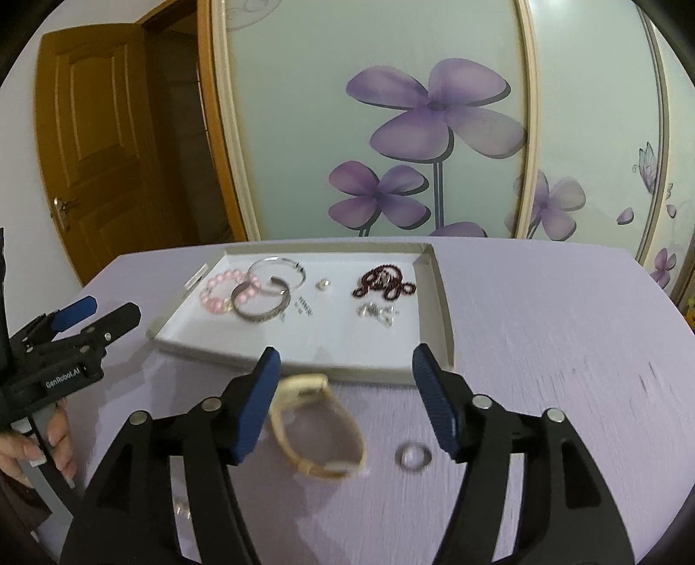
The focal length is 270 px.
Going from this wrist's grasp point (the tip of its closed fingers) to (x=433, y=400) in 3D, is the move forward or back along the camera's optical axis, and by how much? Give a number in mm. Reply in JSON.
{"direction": "back", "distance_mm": 42}

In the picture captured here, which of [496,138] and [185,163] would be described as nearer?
[496,138]

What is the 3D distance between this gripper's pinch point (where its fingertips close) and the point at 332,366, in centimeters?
6.3

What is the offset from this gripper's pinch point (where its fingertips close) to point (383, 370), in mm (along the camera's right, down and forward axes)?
(24, 26, 51)

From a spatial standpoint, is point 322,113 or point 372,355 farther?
point 322,113

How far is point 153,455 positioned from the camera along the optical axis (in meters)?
0.049

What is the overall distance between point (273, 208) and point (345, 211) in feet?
0.706

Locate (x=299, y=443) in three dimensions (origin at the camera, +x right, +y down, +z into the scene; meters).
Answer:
(-0.034, 0.113, 0.161)

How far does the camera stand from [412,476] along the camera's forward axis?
0.443ft

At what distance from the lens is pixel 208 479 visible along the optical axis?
44 millimetres

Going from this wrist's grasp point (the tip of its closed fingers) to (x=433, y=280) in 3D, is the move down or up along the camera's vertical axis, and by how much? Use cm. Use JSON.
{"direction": "up", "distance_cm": 3.8}

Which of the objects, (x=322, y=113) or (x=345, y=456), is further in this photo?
(x=322, y=113)

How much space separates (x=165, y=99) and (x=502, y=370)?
2.220 metres

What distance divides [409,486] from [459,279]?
0.236 metres

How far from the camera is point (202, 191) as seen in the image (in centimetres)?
191.7

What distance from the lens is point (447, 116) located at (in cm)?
54.2

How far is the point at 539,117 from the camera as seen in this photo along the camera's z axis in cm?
47.1

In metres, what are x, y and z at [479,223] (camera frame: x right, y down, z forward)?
(0.384, -0.172, 0.699)

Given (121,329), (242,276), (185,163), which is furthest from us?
(185,163)

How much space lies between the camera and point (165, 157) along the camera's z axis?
4.500ft

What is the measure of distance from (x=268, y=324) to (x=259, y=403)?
0.187 meters

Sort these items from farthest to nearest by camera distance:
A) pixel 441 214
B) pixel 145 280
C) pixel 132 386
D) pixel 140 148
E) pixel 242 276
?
pixel 140 148 > pixel 441 214 > pixel 145 280 > pixel 242 276 > pixel 132 386

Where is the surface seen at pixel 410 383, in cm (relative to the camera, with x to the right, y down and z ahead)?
(4.8, 7.7, 18.8)

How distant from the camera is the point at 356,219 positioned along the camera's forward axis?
2.444 feet

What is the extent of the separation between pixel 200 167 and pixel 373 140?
187.5cm

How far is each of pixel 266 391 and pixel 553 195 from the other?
3.024 ft

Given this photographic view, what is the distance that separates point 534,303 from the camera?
0.250 metres
